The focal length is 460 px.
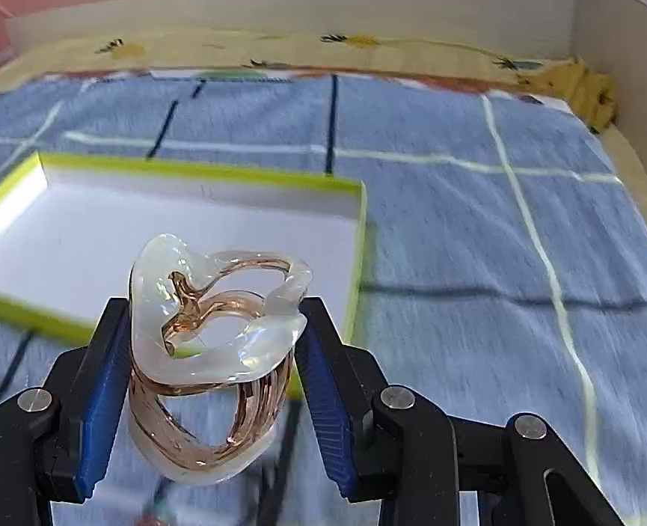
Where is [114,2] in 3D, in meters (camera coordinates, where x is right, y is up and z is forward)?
(-0.666, 0.867, 1.239)

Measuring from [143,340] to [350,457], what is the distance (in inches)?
2.54

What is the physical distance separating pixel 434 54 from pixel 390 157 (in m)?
1.01

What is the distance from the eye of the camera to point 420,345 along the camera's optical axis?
10.21 inches

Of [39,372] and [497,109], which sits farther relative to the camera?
[497,109]

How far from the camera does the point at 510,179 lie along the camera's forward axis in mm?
380

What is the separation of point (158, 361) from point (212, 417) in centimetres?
12.1

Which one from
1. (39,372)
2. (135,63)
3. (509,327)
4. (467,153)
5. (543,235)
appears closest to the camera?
(39,372)

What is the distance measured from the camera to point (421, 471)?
6.5cm

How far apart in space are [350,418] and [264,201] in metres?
0.27

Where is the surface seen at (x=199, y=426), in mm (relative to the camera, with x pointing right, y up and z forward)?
(-58, -83, 216)

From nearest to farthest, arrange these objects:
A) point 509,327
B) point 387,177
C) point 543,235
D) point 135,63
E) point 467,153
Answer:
1. point 509,327
2. point 543,235
3. point 387,177
4. point 467,153
5. point 135,63

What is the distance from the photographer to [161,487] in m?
0.19

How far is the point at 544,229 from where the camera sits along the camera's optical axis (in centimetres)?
33.6

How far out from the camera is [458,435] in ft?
0.26

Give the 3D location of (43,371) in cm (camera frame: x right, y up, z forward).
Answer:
(-15.4, -6.8, 22.3)

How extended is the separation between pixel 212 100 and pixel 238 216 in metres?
0.18

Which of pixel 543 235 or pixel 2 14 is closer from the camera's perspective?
pixel 543 235

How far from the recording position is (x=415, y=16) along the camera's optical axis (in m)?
1.22

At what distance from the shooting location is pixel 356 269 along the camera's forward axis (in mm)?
263

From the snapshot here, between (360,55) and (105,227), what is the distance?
109.9 cm

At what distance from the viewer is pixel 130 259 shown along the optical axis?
0.955 ft

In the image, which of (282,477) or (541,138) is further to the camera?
(541,138)
